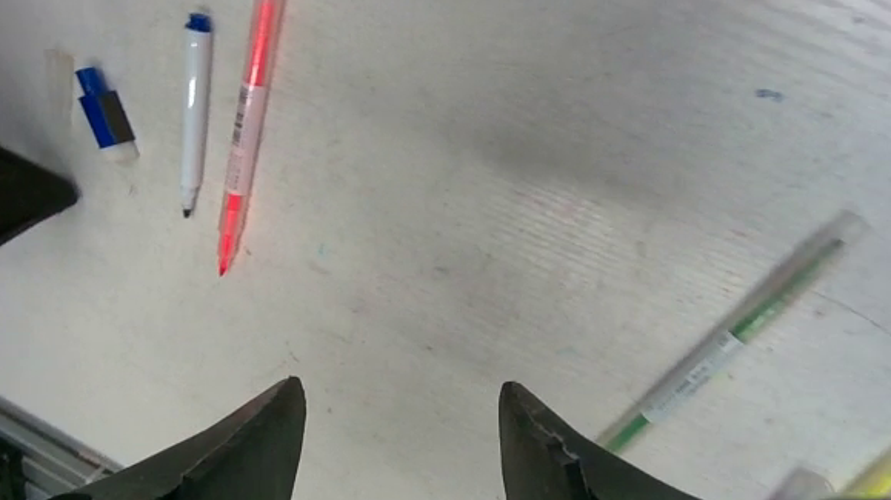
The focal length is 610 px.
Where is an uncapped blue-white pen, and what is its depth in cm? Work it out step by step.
Location: (194, 105)
Edges: (192, 211), (200, 13)
Size in the image = √((200 - 192)² + (211 - 13)²) = 198 px
Real size ≈ 8.5 cm
Depth = focal length × real size / size in the image = 610 × 8.5 / 198 = 26.2 cm
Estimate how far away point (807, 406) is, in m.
0.226
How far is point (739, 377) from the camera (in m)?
0.230
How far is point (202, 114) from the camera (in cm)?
25.7
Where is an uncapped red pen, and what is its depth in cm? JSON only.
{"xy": [248, 113], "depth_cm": 25.0}
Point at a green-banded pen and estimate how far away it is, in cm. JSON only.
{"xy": [733, 343], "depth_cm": 22.5}
